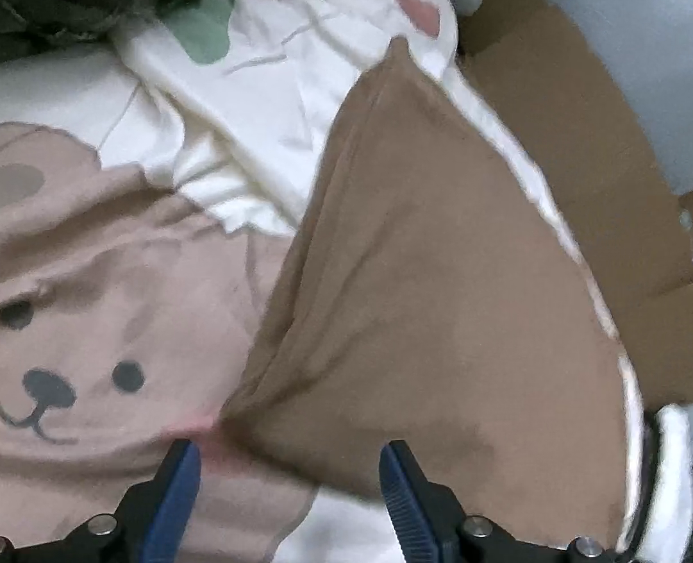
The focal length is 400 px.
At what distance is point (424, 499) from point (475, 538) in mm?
19

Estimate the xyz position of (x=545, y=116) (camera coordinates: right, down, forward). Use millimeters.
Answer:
(331, -280, 545)

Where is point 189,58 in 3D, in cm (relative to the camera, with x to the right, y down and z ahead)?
(-7.4, -11.9, 16.8)

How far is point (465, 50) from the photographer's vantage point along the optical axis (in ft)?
1.935

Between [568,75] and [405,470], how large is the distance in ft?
2.148

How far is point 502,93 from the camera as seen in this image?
57.9cm

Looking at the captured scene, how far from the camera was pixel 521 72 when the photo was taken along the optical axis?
0.544m

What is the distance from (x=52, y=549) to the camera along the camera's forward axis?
4.9 cm

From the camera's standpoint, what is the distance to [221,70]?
18.1 centimetres

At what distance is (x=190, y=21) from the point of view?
174 mm

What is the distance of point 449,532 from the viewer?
0.238 feet

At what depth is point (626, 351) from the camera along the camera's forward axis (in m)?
0.542

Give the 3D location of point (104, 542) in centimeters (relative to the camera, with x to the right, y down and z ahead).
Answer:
(-4.7, 5.1, 5.4)

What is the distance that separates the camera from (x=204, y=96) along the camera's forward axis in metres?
0.165
